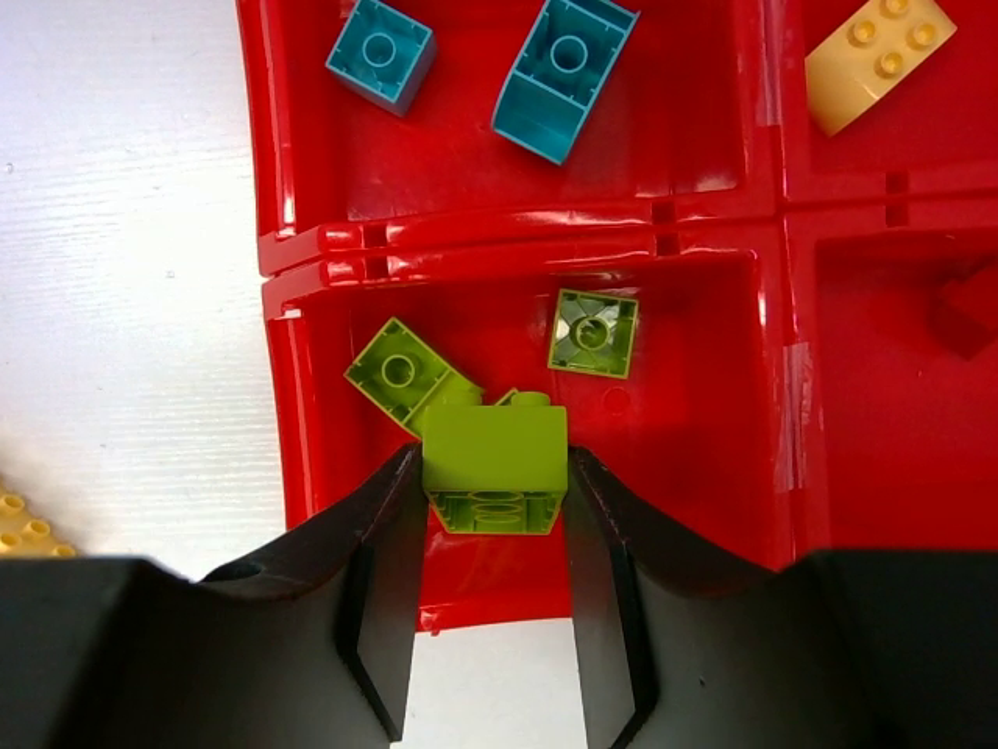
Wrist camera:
Prompt: When swapping the lime green brick located at (496, 445) and the yellow brick located at (880, 55), which object travels toward the left of the frame: the lime green brick located at (496, 445) or the yellow brick located at (880, 55)?
Response: the yellow brick

Prompt: If someone accidentally deleted half the image and the yellow brick located at (880, 55) vanished, which half went, left or right?
Response: right

